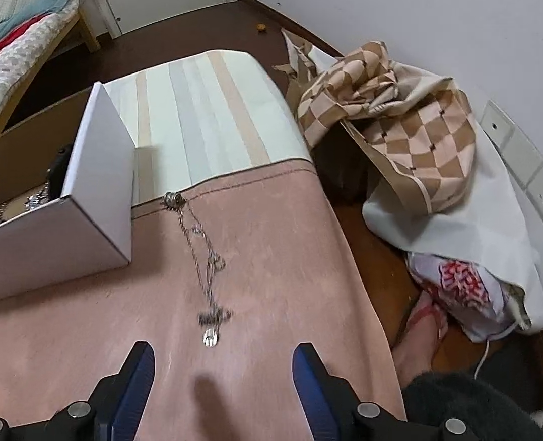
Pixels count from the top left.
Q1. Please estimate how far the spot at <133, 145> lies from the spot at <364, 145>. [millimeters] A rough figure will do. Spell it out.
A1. Three hundred ninety-two millimetres.

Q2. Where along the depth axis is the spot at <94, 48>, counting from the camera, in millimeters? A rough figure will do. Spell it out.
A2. One thousand six hundred sixty-five millimetres.

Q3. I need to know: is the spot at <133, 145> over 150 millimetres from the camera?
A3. Yes.

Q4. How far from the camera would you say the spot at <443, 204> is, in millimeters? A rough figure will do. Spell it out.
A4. Five hundred five millimetres.

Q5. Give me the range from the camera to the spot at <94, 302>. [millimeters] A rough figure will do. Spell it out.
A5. One hundred sixty-three millimetres.

